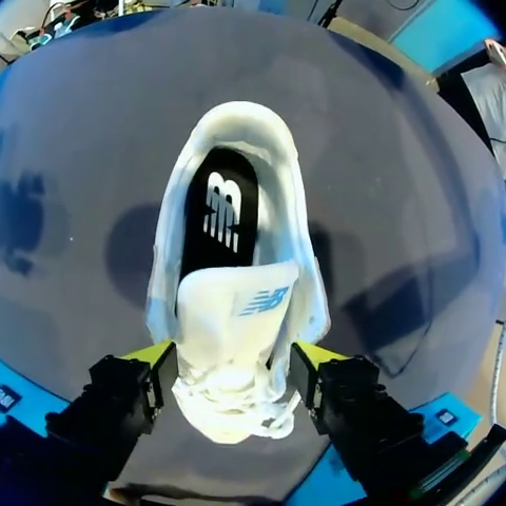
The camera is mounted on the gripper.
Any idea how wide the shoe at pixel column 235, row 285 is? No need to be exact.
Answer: Something like 10 centimetres.
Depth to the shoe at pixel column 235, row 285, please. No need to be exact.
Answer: It's roughly 10 centimetres from the lens.
